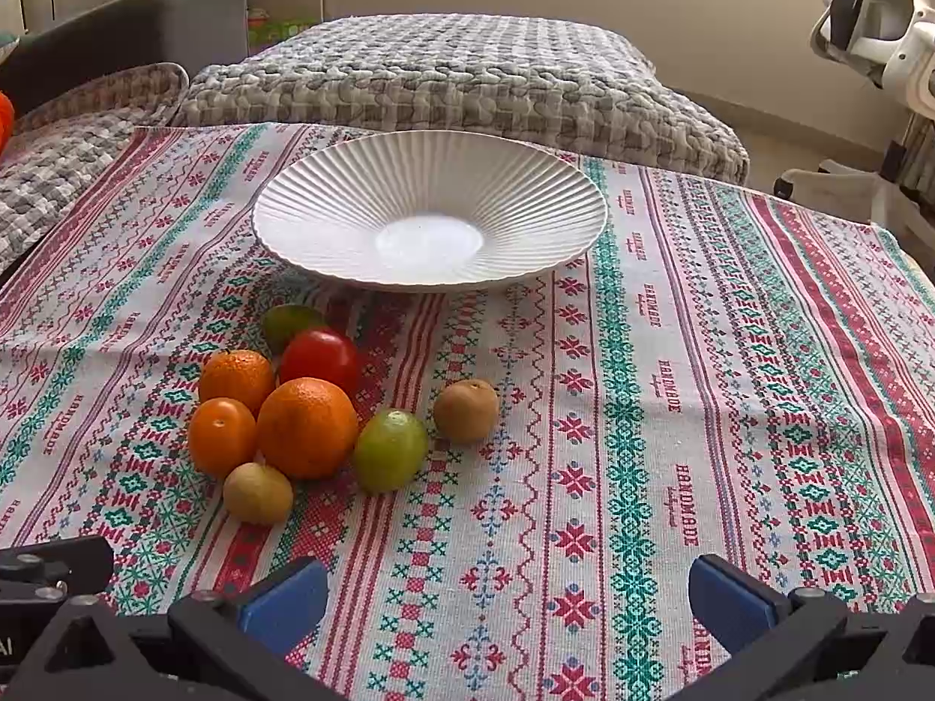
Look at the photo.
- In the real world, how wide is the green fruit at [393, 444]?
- Maybe 26 millimetres.
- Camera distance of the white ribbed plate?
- Somewhere near 349 millimetres.
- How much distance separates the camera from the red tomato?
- I'd estimate 230 millimetres.
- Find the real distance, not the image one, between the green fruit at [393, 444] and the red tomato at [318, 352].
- My estimate is 58 millimetres.
